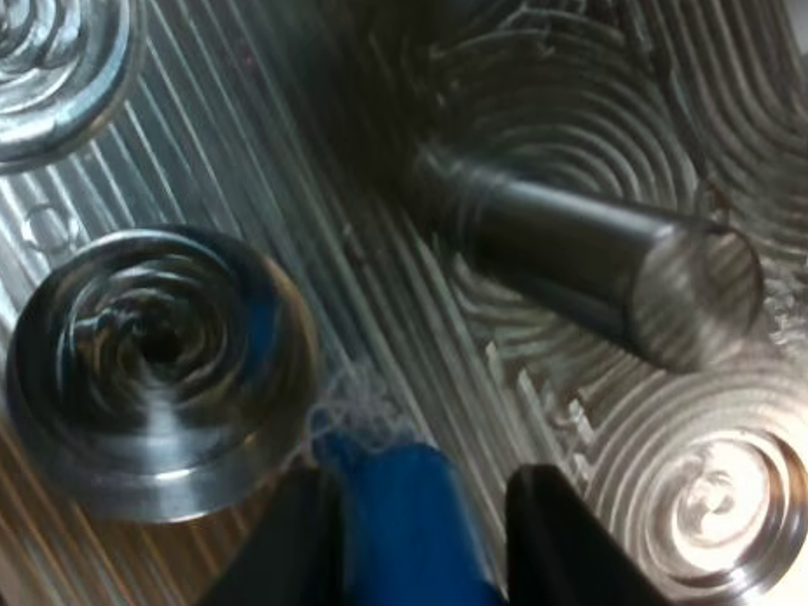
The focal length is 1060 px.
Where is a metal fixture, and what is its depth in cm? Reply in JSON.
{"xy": [164, 360], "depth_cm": 14.5}
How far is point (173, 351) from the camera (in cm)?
14.5
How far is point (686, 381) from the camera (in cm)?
16.5
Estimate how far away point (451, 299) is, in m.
0.15
